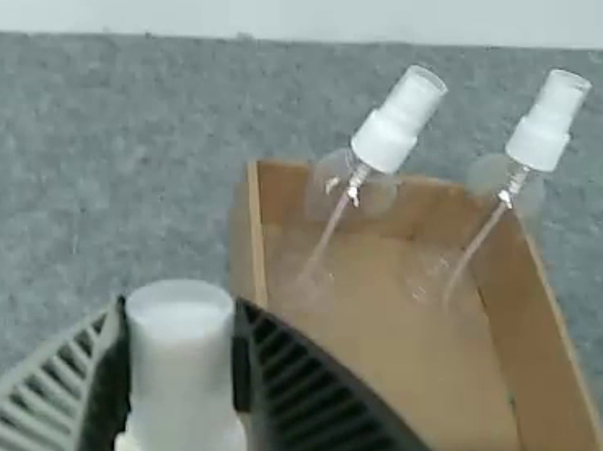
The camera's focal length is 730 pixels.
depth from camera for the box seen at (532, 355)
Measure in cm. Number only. 39.0
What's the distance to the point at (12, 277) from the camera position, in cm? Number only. 35.4
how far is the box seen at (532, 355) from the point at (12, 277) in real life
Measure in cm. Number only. 26.5
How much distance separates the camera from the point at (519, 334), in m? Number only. 0.400
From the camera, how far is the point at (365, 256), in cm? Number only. 43.2
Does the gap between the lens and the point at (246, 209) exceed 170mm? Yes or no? yes
